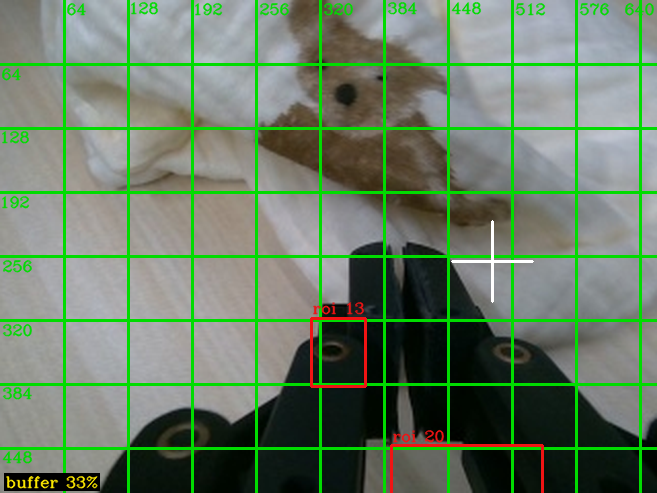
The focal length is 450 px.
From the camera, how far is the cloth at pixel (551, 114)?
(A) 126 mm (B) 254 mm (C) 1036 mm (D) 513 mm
A

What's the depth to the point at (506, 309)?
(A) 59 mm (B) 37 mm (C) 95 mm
C

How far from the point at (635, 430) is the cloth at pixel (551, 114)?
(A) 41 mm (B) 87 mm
B

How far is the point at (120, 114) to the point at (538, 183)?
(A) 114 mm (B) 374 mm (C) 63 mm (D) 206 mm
A

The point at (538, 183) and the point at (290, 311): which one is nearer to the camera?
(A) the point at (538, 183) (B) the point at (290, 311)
A

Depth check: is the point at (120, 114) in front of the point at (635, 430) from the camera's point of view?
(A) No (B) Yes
A

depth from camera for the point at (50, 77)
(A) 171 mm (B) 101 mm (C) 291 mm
A

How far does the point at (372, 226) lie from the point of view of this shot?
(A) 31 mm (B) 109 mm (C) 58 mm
B

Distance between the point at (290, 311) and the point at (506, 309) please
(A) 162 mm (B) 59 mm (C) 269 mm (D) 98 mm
B

